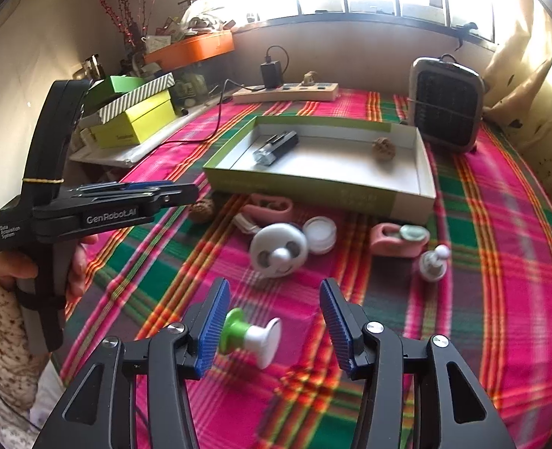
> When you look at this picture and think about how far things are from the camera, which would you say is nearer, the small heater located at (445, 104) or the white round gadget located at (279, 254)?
The white round gadget.
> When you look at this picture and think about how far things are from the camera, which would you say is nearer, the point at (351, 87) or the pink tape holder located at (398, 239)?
The pink tape holder located at (398, 239).
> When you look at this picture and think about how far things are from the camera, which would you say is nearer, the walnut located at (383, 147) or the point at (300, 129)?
The walnut located at (383, 147).
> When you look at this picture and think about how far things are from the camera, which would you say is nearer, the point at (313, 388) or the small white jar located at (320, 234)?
The point at (313, 388).
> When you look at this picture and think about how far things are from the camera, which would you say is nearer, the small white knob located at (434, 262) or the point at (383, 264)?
The small white knob located at (434, 262).
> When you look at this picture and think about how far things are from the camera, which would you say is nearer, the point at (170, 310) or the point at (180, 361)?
The point at (180, 361).
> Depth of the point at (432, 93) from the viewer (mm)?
229mm.
